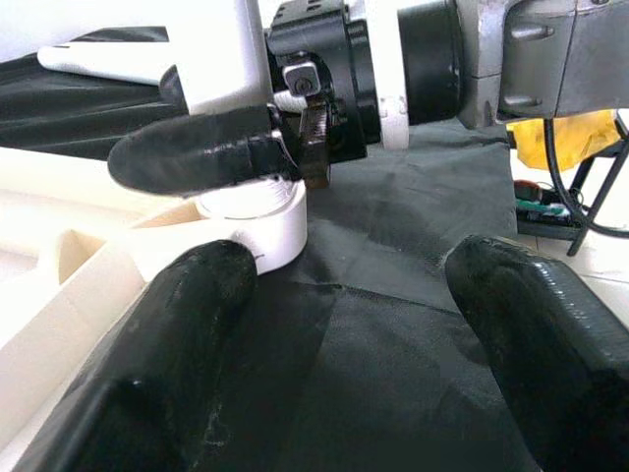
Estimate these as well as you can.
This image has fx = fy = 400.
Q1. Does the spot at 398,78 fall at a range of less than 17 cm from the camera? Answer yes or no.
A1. yes

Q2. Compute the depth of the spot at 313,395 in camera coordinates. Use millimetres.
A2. 150 mm

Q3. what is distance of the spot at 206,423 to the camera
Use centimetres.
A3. 6.8 cm

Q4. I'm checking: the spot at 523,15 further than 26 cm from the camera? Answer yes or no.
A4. no

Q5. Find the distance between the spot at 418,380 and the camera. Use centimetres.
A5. 15.1 cm

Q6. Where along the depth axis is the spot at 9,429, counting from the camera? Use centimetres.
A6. 12.0 cm

